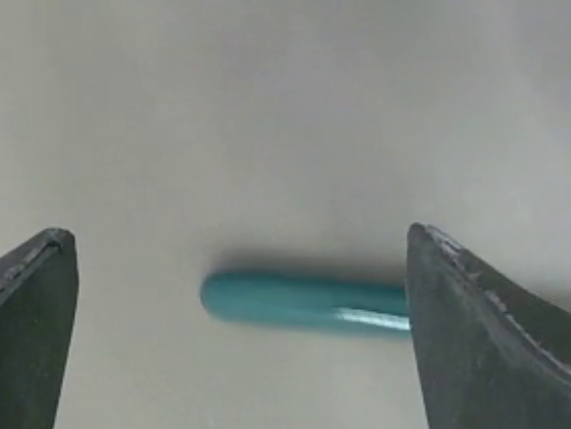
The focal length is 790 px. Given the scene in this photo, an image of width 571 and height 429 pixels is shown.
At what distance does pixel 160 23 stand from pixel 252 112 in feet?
0.121

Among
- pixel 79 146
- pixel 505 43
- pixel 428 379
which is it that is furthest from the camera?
pixel 79 146

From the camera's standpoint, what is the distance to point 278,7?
0.201 metres

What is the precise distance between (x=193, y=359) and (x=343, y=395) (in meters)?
0.050

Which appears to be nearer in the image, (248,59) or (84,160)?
(248,59)

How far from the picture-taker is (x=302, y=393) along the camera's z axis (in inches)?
9.29

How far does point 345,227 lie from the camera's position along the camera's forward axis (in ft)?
0.698

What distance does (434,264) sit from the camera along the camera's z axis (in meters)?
0.133

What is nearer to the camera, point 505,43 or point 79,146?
point 505,43

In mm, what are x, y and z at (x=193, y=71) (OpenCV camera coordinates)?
(-26, -40, 218)

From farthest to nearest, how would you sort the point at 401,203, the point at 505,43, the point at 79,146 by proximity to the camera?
the point at 79,146
the point at 401,203
the point at 505,43

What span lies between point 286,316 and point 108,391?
0.280 feet

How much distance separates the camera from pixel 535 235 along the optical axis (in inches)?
7.53

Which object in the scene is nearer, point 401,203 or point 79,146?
point 401,203

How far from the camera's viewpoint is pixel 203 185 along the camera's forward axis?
0.750 feet

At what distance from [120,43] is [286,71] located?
0.178ft

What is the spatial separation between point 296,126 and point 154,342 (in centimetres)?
9.1

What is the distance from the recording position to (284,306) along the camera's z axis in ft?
0.726

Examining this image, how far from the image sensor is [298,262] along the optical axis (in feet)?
0.730

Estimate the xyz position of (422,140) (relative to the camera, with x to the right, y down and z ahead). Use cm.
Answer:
(3.3, -1.8, 19.6)

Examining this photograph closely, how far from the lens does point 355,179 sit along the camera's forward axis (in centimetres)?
20.7

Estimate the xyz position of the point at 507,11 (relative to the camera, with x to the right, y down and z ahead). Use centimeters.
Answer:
(5.0, -4.6, 17.8)

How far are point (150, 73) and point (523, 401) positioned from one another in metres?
0.160
